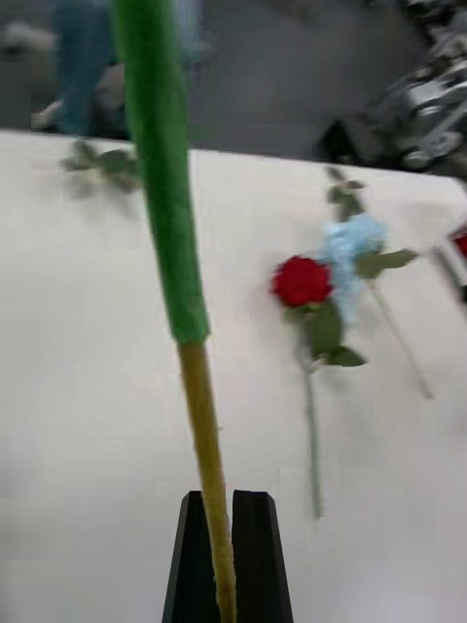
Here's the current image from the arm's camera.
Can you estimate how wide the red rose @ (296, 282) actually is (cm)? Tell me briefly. Maybe 7.3 cm.
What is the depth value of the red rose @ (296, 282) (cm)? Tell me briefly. Looks like 47.1 cm.
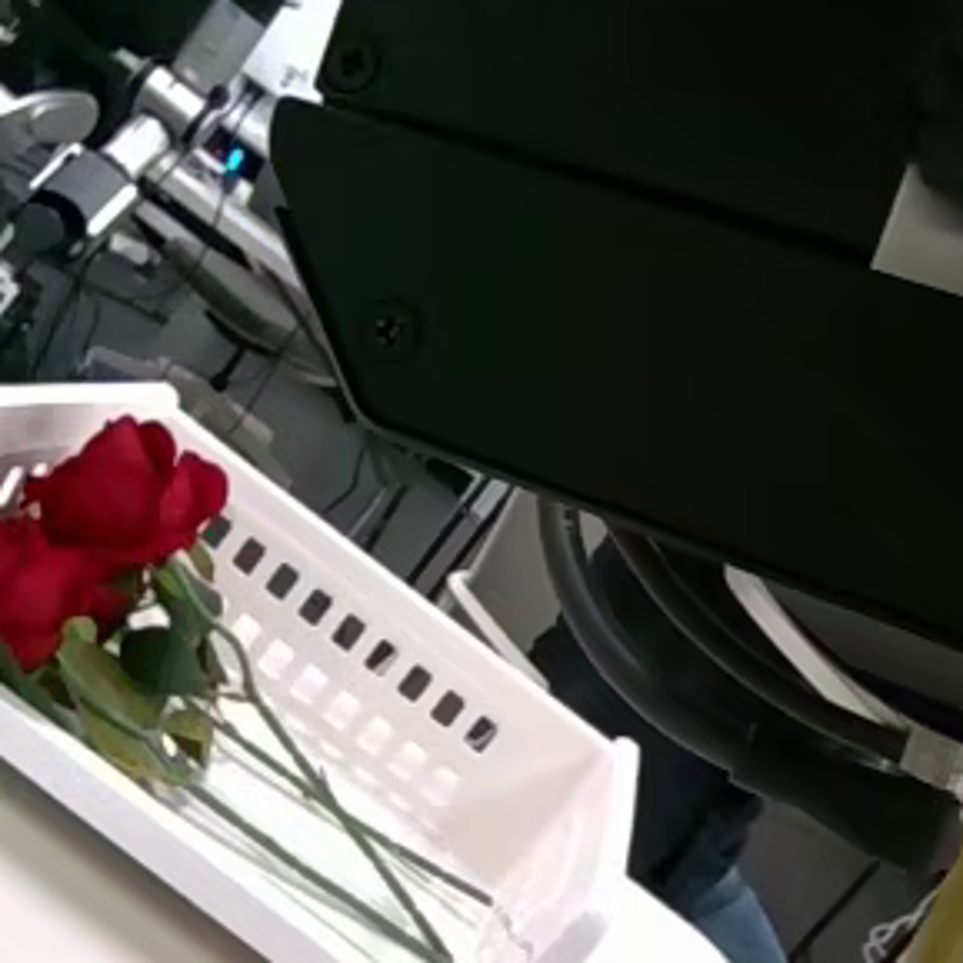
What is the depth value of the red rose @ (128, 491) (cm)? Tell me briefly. Looks like 60.1 cm.
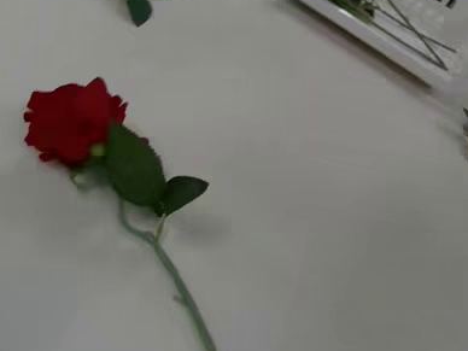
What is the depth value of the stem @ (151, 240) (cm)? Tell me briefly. Looks like 38.9 cm.
